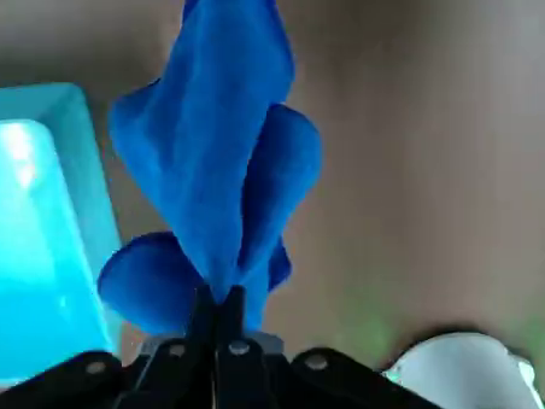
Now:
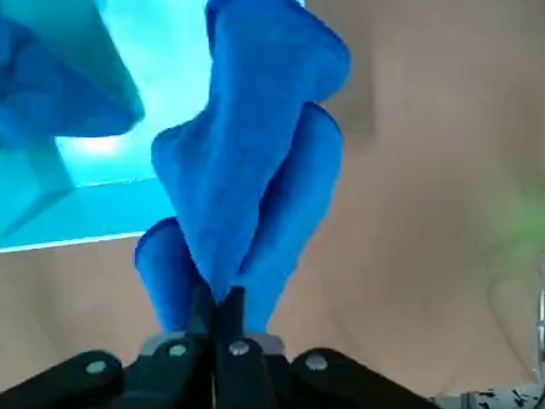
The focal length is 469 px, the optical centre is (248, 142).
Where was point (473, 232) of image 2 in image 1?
hidden
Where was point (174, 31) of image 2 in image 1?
out of view
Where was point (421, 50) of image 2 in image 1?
hidden
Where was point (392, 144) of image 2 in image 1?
hidden
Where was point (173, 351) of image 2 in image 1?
on the gripper
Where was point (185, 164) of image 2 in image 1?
moved
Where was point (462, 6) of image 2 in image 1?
hidden
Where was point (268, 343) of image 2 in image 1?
on the gripper
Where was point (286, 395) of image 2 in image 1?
on the gripper
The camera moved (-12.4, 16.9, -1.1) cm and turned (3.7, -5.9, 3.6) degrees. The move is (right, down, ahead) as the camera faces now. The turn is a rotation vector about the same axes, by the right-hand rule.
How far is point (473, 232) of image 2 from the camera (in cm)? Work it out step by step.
Match in image 1: hidden, so can't triangulate
Depth ≈ 51.4 cm
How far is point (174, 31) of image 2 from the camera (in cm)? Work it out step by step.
Match in image 1: out of view, so can't triangulate
Depth ≈ 44.4 cm
